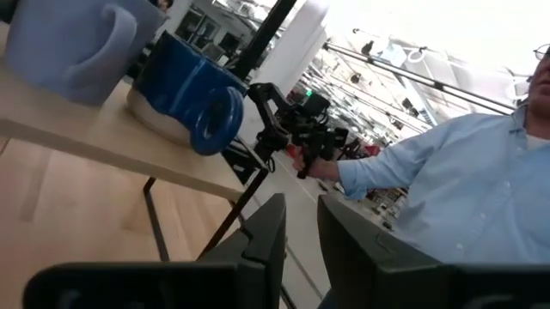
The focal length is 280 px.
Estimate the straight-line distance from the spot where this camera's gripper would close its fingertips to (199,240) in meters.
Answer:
0.320

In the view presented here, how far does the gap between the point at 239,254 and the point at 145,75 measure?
276 millimetres

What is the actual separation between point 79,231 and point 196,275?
313mm

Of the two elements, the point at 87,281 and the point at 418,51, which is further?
the point at 418,51

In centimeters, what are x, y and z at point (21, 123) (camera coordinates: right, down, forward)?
(-16.8, -2.3, 18.1)

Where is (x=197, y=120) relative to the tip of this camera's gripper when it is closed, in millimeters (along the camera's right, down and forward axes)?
(-89, -55, 162)

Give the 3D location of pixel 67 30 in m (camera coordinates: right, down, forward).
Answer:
(-0.158, -0.096, 0.207)

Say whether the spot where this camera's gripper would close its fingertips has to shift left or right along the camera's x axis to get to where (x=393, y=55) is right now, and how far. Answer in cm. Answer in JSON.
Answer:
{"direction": "right", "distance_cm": 143.8}

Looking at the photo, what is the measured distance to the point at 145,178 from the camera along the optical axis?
16.87 inches

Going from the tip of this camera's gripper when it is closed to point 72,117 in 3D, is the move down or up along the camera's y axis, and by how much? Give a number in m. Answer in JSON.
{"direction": "up", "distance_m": 0.052}

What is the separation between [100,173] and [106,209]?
69 mm

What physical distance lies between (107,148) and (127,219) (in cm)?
14.8

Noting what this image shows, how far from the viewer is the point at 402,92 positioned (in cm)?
350.3

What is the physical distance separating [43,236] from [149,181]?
0.180 m

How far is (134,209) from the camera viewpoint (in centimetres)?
35.6

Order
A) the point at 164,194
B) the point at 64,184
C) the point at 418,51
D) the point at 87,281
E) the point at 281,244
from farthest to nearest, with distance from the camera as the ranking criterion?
the point at 418,51 → the point at 164,194 → the point at 64,184 → the point at 281,244 → the point at 87,281

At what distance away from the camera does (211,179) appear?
281mm

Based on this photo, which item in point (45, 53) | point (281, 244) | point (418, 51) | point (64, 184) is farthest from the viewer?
point (418, 51)

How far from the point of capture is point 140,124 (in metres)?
0.281

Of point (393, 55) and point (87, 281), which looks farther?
point (393, 55)

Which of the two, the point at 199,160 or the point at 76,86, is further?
the point at 199,160

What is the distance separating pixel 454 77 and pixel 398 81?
60.7 cm

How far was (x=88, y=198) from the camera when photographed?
1.047 feet

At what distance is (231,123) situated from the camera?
0.817 ft

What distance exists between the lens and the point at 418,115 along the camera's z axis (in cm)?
347.9

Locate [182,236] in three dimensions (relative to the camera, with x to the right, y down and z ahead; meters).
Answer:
(-0.127, 0.106, 0.372)

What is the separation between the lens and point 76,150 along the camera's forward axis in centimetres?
20.5
